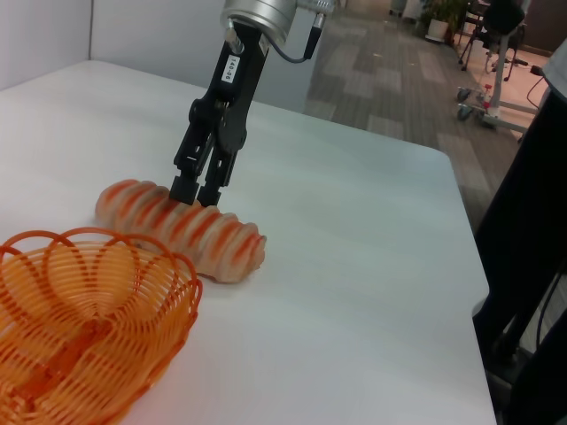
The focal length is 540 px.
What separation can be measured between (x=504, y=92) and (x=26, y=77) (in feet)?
13.07

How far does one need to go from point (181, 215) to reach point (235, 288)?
0.07 metres

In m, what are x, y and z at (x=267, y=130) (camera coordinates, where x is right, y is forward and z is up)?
(-0.013, 0.723, 0.114)

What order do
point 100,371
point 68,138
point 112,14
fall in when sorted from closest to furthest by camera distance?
point 100,371
point 68,138
point 112,14

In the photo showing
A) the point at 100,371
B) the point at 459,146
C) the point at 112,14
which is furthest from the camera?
the point at 459,146

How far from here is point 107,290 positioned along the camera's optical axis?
0.35 metres

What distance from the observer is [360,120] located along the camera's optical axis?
2973 millimetres

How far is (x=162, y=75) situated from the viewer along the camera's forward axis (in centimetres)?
87.1

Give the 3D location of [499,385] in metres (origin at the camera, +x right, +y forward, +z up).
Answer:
(0.606, 1.492, -0.468)

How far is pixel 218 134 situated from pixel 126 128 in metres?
0.28

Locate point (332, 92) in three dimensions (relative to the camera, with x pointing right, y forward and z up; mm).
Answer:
(341, 3360, 763)

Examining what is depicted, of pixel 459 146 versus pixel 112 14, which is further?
pixel 459 146

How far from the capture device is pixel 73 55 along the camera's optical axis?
2.542ft

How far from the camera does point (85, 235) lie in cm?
42.0

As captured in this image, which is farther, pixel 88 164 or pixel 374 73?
pixel 374 73

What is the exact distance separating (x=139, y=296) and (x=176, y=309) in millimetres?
31

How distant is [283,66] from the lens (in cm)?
89.8

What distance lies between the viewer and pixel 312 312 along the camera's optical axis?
39.7 cm

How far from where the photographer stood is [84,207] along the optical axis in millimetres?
459

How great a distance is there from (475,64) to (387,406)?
4972mm

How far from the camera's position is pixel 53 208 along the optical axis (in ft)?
1.47

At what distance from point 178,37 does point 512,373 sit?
125.0 centimetres

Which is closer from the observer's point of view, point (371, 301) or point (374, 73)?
point (371, 301)
